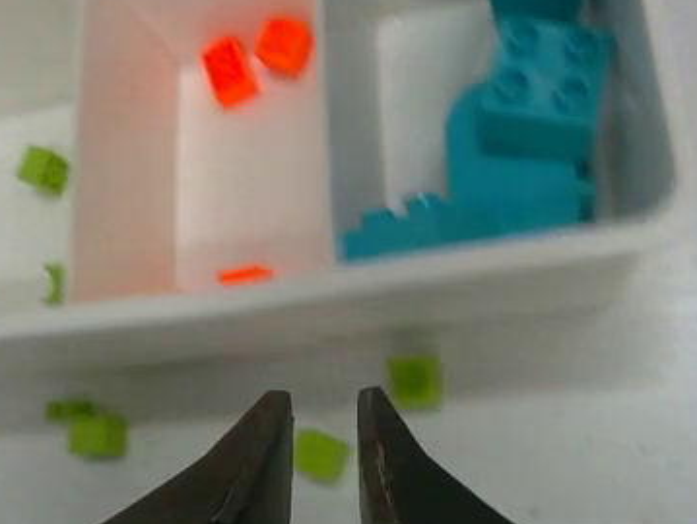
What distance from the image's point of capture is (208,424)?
0.282 meters

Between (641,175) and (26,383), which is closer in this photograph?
(641,175)

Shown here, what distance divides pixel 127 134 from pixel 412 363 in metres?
0.130

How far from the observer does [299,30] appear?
0.959ft

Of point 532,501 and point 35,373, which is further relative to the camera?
point 35,373

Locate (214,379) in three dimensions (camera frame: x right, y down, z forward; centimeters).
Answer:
(-5.0, 4.4, 28.5)

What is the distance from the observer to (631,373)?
0.777ft

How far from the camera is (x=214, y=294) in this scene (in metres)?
0.186

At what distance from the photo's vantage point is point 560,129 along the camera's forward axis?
0.211m

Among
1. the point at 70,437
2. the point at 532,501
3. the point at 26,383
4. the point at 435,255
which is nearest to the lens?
the point at 435,255

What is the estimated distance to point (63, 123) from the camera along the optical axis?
1.126 ft

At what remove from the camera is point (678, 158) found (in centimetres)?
15.6

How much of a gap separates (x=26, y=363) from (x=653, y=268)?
0.211 metres

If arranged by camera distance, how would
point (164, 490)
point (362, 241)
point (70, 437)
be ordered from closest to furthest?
point (164, 490) → point (362, 241) → point (70, 437)

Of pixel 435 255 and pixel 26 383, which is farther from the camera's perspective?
pixel 26 383

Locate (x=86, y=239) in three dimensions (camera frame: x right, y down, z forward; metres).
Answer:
(-0.084, -0.007, 0.246)

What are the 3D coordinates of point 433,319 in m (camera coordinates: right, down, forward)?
(0.027, 0.018, 0.240)

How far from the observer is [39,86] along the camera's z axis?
33.5 centimetres

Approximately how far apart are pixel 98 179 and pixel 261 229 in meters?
0.063

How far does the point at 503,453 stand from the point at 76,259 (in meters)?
0.149

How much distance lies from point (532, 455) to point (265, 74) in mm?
177

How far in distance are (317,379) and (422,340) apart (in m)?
0.040

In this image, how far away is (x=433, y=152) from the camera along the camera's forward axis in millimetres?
276
